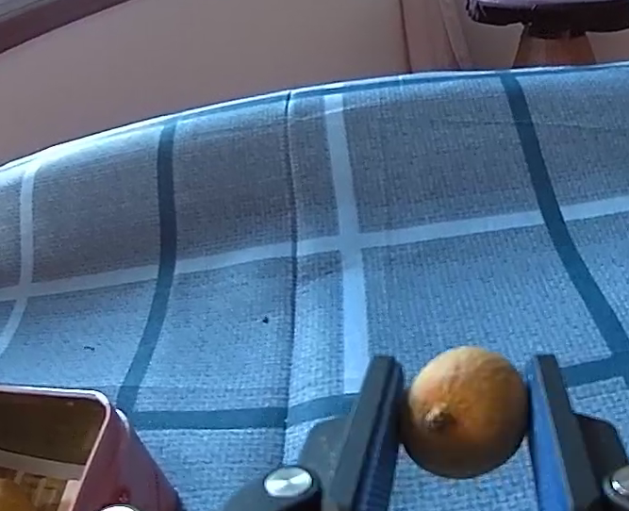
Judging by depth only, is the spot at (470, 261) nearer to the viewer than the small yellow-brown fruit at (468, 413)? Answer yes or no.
No
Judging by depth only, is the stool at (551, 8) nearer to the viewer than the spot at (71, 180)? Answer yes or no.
No
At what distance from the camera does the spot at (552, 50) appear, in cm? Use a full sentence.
The camera sees the spot at (552, 50) at a depth of 175.5 centimetres.
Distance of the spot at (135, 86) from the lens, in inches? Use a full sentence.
From where the picture was taken, the spot at (135, 86) is about 49.7 inches away.
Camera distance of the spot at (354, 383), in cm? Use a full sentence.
The depth of the spot at (354, 383) is 21.6 centimetres.
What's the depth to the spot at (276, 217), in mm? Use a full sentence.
Relative to the camera, the spot at (276, 217) sits at a depth of 310 millimetres.
